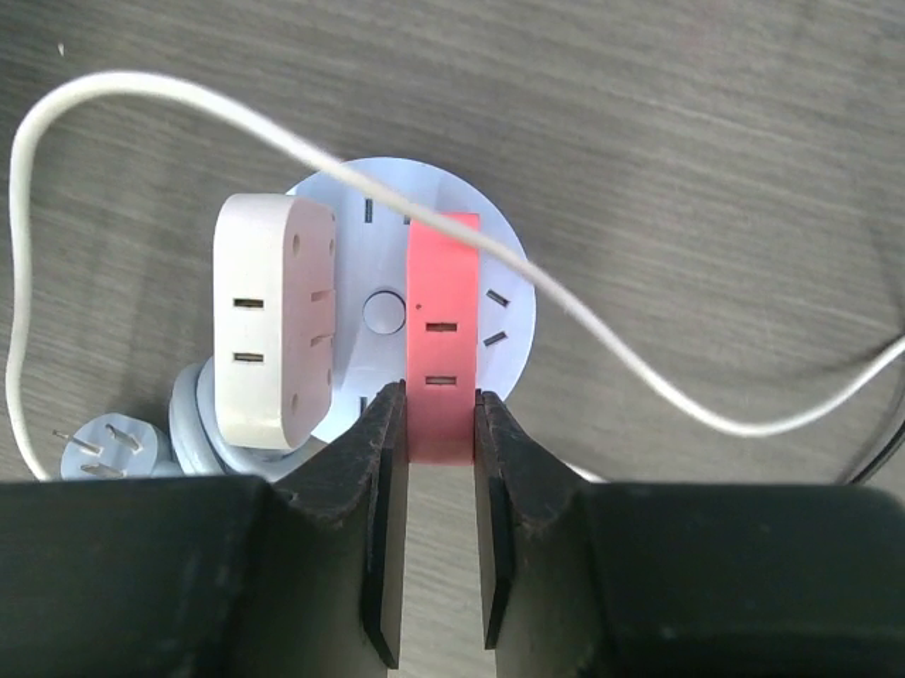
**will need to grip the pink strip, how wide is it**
around 16mm

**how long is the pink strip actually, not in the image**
around 53mm

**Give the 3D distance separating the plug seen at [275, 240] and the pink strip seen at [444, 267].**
around 39mm

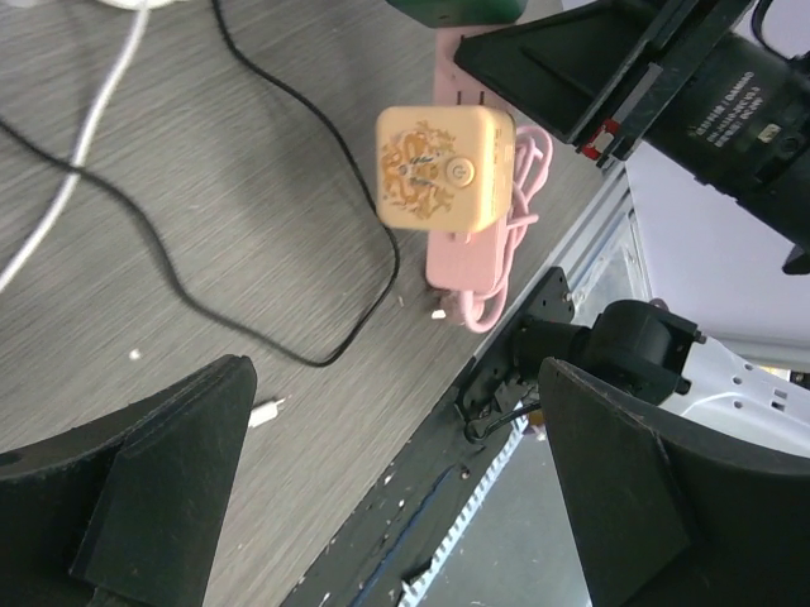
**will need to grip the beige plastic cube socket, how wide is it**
around 70mm

